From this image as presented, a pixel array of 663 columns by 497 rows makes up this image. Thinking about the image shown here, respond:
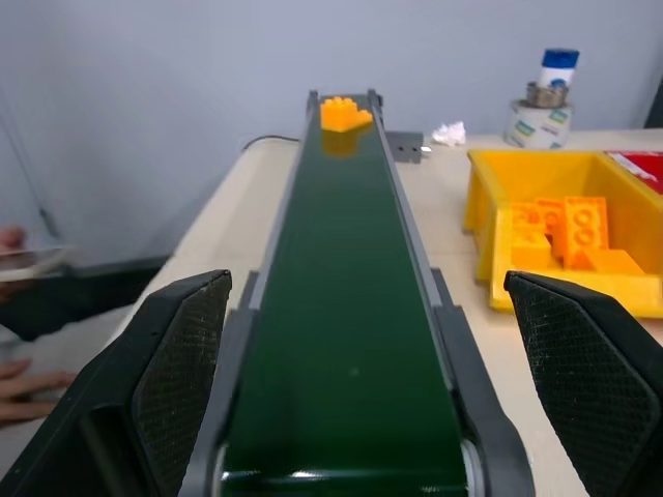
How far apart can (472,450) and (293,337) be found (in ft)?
0.251

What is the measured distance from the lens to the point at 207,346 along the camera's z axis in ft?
0.292

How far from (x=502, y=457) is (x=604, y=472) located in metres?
0.051

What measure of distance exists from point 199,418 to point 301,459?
52mm

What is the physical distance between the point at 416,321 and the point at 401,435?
5.5 cm

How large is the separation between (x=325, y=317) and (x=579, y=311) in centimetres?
11.2

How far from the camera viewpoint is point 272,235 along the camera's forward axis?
0.243 metres

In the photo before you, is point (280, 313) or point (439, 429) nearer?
point (439, 429)

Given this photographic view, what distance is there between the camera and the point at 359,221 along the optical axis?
251mm

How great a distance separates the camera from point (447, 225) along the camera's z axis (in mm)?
406

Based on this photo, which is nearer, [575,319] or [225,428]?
[575,319]

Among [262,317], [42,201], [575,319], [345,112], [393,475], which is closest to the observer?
[575,319]

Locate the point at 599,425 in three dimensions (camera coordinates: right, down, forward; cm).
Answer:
(4.6, 3.0, 6.9)

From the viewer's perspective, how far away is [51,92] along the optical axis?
868 mm

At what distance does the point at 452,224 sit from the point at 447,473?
0.317m

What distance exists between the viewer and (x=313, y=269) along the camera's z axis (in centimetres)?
20.6

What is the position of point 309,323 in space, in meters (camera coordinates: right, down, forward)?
(-0.010, 0.030, 0.172)

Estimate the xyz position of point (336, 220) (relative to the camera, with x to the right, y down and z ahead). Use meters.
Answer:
(0.003, -0.019, 0.252)

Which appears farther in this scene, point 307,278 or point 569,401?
point 307,278

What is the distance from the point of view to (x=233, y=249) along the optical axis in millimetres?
387

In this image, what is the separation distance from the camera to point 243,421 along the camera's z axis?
0.131 m

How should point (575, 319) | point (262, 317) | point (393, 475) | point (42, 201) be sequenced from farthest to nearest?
point (42, 201), point (262, 317), point (393, 475), point (575, 319)

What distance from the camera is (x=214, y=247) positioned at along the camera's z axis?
390mm
